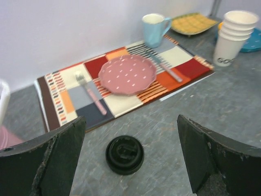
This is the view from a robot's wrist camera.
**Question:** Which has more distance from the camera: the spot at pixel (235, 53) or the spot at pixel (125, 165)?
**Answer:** the spot at pixel (235, 53)

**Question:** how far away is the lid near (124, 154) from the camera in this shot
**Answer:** 0.361 meters

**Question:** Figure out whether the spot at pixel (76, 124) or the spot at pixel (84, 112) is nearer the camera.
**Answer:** the spot at pixel (76, 124)

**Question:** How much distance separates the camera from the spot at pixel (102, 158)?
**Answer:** 0.384 meters

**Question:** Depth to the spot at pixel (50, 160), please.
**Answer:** 0.086 meters

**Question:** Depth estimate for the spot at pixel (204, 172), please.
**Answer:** 0.095 meters

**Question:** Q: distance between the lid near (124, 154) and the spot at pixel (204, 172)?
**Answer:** 0.285 meters

